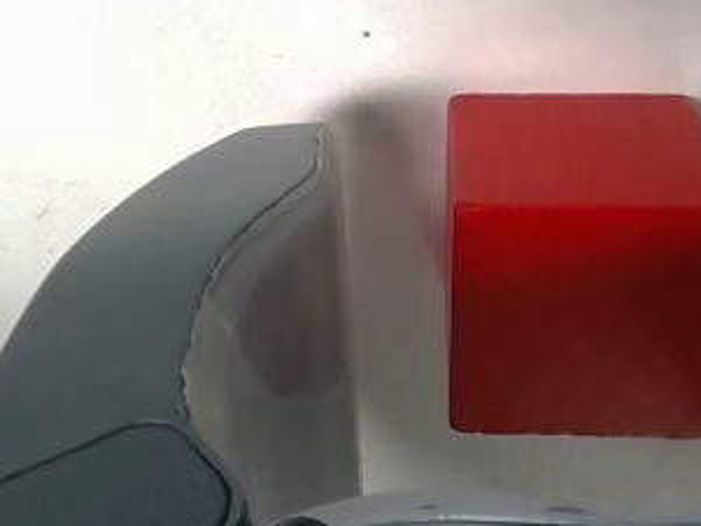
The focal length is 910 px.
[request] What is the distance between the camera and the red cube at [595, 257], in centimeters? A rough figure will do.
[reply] Somewhere near 12cm.
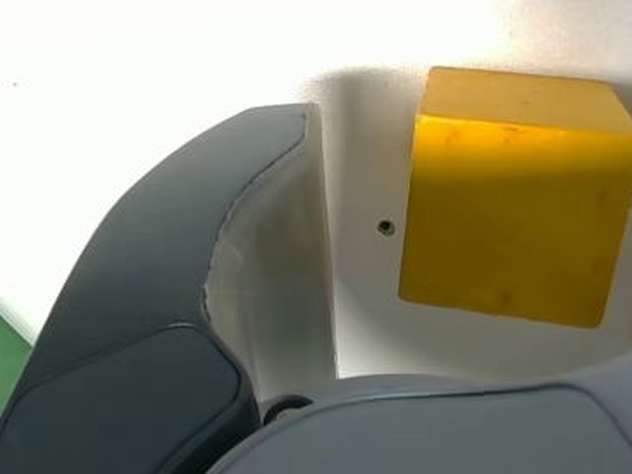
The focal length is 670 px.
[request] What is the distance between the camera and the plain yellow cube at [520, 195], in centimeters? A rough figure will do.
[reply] Somewhere near 13cm.
